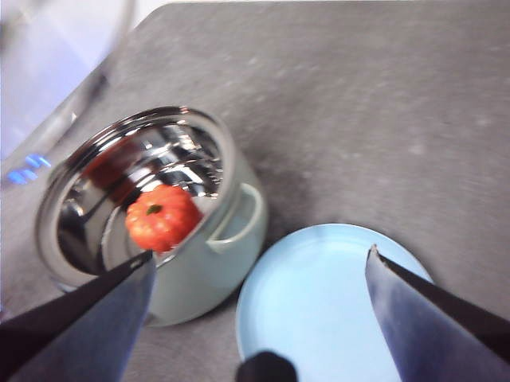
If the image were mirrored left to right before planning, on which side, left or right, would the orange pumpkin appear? Right
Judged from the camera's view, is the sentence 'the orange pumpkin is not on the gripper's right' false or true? True
